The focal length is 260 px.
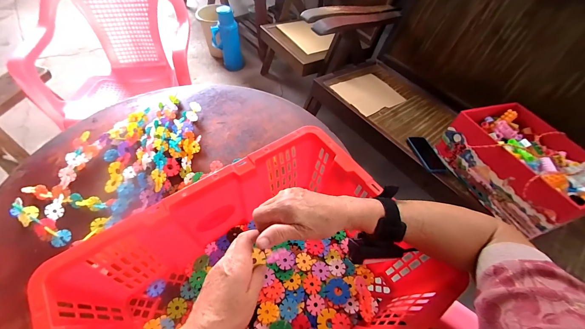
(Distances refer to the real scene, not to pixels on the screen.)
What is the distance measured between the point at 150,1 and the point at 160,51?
17.7cm

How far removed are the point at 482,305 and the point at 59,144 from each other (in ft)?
2.896

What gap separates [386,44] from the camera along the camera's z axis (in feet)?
4.137

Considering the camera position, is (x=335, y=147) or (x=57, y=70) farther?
(x=57, y=70)

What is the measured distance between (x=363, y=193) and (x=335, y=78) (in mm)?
859

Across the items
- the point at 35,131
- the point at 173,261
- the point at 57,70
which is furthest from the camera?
the point at 57,70

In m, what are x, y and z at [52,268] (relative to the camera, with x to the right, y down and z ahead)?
(-0.311, 0.135, 0.341)

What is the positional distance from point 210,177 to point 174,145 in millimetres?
197

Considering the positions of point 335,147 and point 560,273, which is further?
point 335,147

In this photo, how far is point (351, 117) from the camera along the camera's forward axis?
106.2 centimetres

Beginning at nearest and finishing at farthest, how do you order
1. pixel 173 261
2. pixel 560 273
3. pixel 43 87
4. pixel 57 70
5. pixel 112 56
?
pixel 560 273
pixel 173 261
pixel 43 87
pixel 112 56
pixel 57 70

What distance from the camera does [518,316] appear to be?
24.0 cm

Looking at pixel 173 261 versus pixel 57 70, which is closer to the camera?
pixel 173 261

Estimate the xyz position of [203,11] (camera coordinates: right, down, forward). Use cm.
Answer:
(-52.2, -89.5, 154.5)

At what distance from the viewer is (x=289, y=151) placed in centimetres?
49.8

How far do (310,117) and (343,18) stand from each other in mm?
557

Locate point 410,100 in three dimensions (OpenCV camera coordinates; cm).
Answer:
(50.0, -27.0, 111.3)

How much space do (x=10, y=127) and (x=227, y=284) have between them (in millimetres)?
1696

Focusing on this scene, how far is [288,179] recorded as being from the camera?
21.64 inches

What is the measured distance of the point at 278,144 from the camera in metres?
0.479

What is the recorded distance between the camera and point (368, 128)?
1.004m

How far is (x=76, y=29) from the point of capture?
171.9cm

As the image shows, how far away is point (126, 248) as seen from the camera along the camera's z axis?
1.303 ft
